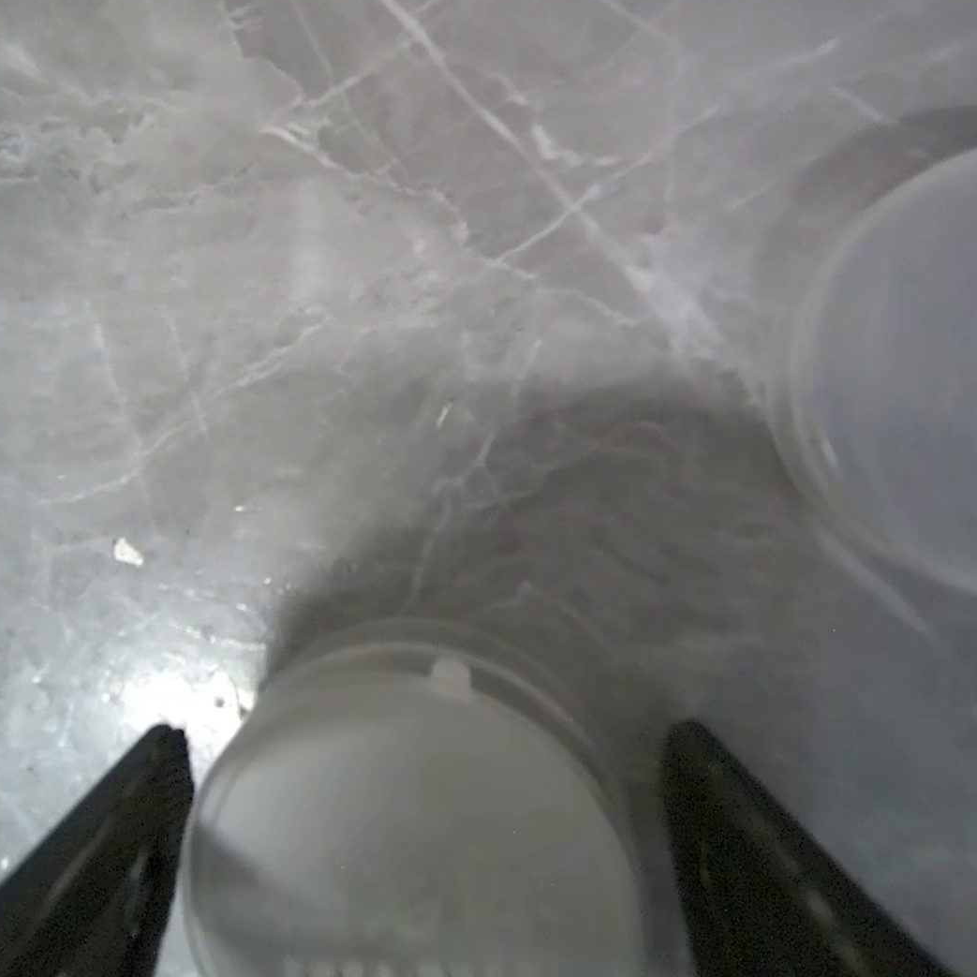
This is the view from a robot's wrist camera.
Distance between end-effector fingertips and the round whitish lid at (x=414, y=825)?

Approx. 0.021 m

